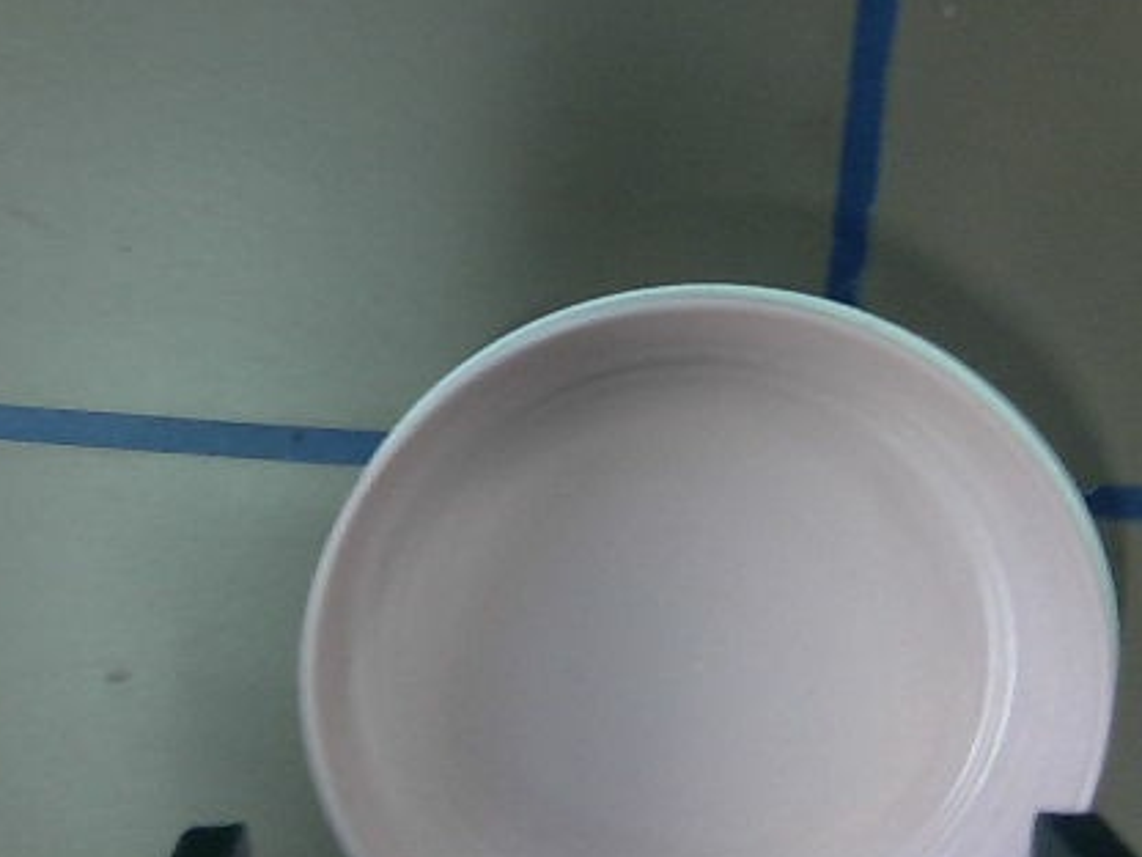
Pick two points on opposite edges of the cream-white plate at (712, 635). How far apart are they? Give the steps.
True span: about 20.2 cm
Edge pixels: (303, 666), (1113, 666)
Span in pixels = 1113 - 303 = 810 px
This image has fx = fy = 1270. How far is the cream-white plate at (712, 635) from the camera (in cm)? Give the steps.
Distance = focal length * true span / span in pixels = 1270 * 20.2 / 810 = 31.7 cm
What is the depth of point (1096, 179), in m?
0.315
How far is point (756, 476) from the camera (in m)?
0.329
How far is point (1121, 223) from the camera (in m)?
0.317
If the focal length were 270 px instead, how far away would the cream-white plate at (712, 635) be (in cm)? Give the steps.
Distance = focal length * true span / span in pixels = 270 * 20.2 / 810 = 6.7 cm
